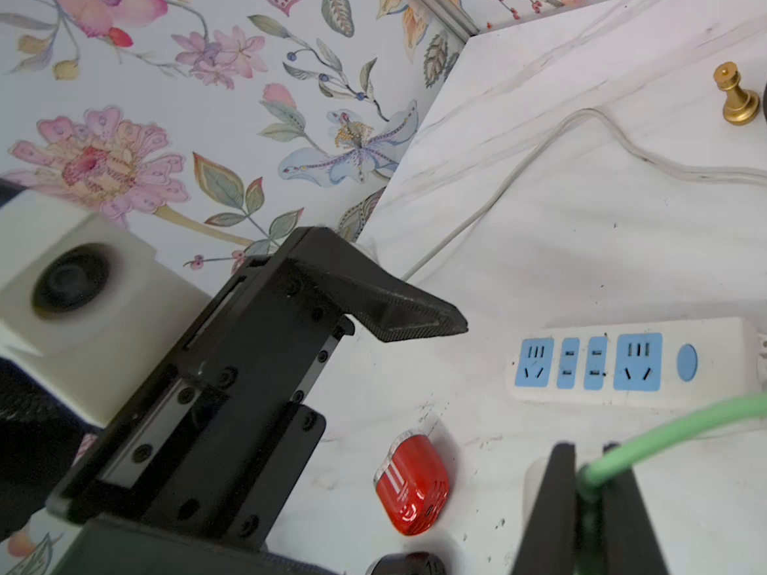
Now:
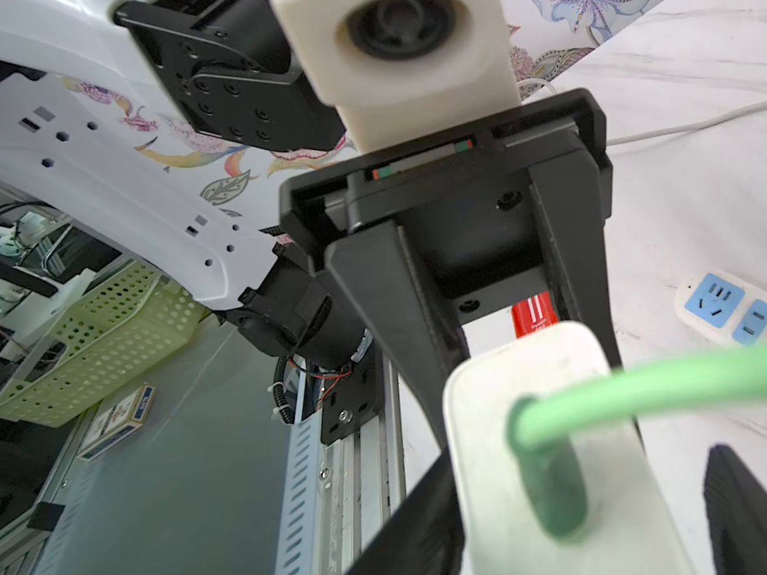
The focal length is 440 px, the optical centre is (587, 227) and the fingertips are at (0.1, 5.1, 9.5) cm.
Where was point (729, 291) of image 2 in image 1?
[542, 346]
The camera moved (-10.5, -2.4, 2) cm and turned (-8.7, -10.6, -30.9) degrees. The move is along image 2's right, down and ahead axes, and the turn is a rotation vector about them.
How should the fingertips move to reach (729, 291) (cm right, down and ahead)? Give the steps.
In image 1: (542, 346)
Lens distortion: small
Without the rotation = (542, 346) rotated by (8.7, 10.6, 30.9) degrees = (585, 261)
Parallax in x = 585 - 729 = -144 px
Pixels from centre = 585 - 587 = -2 px
Depth = (focal length · move right - pixels from centre · move ahead) / parallax = (440 · (-10.5) - (-2) · 2) / (-144) = (-4620 - (-4)) / (-144) = -4616 / (-144) = 32.1 cm
Right of the camera ≈ 10.4 cm
Down from the camera ≈ 4.4 cm
Offset = (right, down, depth) - fingertips = (10.4, 4.4, 32.1) - (0.1, 5.1, 9.5) = (10.3, -0.7, 22.6) cm
Is that point where the fingertips would close? no
